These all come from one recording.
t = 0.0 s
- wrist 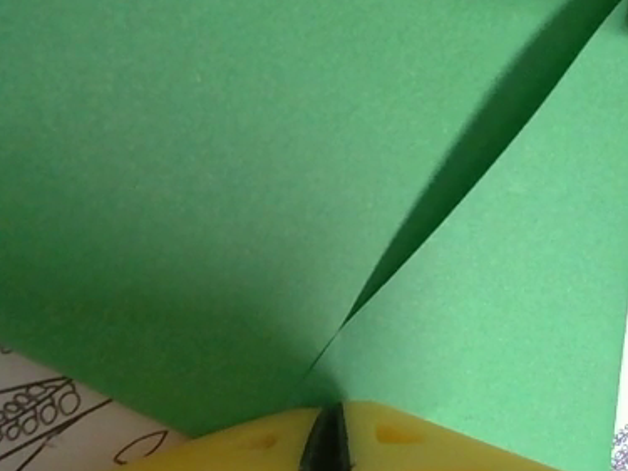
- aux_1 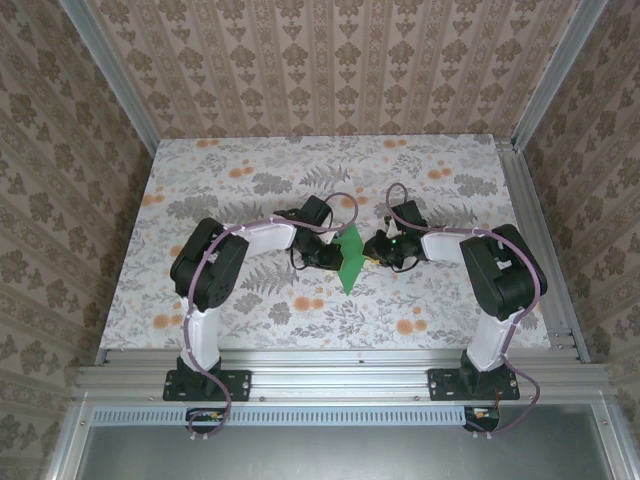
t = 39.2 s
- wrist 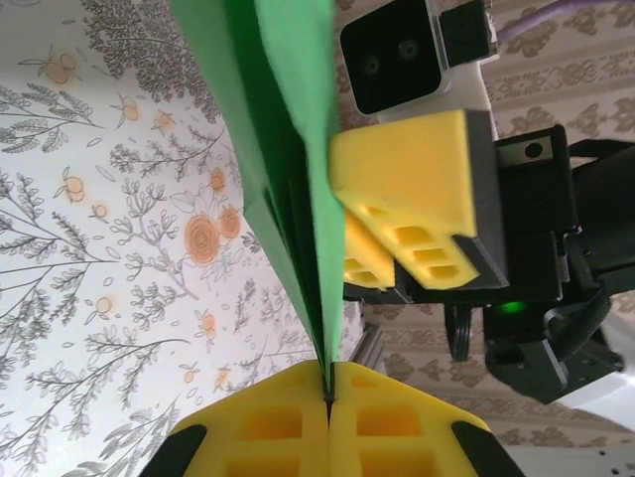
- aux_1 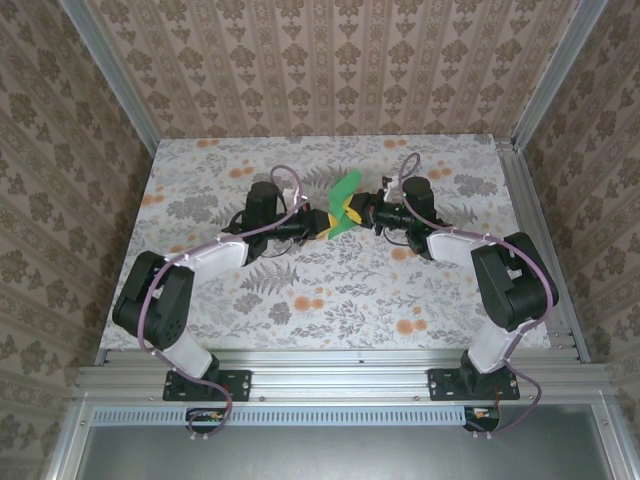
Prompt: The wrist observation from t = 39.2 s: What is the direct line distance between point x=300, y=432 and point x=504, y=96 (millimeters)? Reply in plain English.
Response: Just about 627 millimetres.

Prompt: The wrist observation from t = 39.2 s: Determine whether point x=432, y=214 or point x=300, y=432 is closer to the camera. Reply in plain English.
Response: It's point x=300, y=432.

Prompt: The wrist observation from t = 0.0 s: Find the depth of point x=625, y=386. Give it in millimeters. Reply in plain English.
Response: 128 millimetres from the camera.

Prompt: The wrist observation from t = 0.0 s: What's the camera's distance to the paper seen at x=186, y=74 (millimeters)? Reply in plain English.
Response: It's roughly 70 millimetres from the lens.

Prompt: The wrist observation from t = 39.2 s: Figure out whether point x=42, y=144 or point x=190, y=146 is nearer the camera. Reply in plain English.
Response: Going with point x=42, y=144.

